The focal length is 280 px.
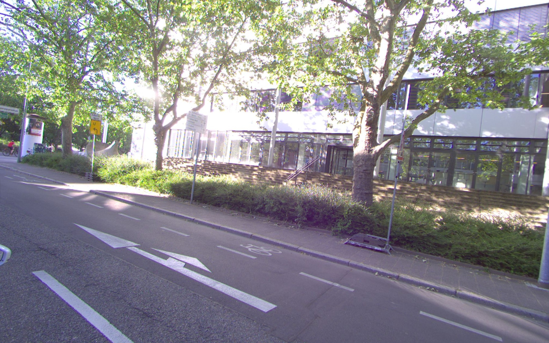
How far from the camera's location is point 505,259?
6.41 m

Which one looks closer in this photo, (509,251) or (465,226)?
(509,251)

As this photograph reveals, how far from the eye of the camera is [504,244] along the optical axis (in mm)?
6705

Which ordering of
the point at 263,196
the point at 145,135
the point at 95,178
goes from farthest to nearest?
the point at 145,135 > the point at 95,178 > the point at 263,196

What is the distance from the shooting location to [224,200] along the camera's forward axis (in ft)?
35.3

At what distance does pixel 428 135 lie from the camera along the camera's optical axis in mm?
18647

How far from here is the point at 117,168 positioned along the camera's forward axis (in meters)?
14.7

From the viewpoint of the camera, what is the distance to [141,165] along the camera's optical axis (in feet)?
51.5

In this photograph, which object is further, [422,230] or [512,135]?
[512,135]

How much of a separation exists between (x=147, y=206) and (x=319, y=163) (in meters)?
15.3

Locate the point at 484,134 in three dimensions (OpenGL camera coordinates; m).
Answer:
(12.63, 2.58, -17.05)

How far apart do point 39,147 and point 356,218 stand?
26.2 m

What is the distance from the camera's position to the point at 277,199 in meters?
9.68

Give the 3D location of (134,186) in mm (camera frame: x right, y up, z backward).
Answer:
(-6944, -337, -13841)

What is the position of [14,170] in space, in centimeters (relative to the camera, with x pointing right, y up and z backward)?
(-1548, 48, -1673)

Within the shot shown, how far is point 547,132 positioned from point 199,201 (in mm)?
18864

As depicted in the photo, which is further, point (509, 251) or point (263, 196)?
point (263, 196)

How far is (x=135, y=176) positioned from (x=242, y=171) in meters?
7.86

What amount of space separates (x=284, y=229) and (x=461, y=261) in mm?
4577

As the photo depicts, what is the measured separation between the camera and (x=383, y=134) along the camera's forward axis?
16.5 meters

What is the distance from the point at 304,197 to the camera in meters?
8.99

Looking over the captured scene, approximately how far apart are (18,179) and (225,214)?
10.7 m

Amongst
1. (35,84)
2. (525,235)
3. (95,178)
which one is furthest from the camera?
(35,84)
